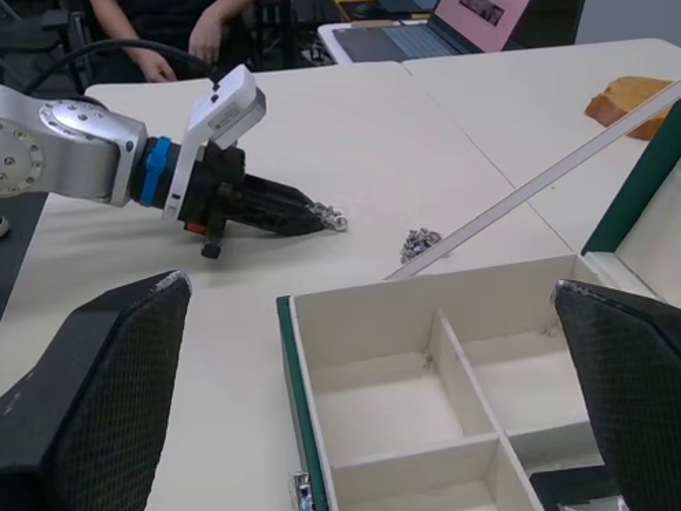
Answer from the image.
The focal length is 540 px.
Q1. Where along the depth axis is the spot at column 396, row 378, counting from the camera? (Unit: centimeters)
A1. Measured from the camera, the spot at column 396, row 378 is 29.4 cm away.

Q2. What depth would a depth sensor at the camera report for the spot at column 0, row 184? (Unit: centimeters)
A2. By my estimate, the spot at column 0, row 184 is 32.4 cm from the camera.

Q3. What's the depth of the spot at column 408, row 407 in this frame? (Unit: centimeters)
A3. The estimated depth of the spot at column 408, row 407 from the camera is 28.1 cm.

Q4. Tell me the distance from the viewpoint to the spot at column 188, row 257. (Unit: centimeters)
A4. Measured from the camera, the spot at column 188, row 257 is 38.3 cm away.

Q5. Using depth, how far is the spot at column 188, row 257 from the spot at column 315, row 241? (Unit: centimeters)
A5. The real-world distance between the spot at column 188, row 257 and the spot at column 315, row 241 is approximately 9.2 cm.

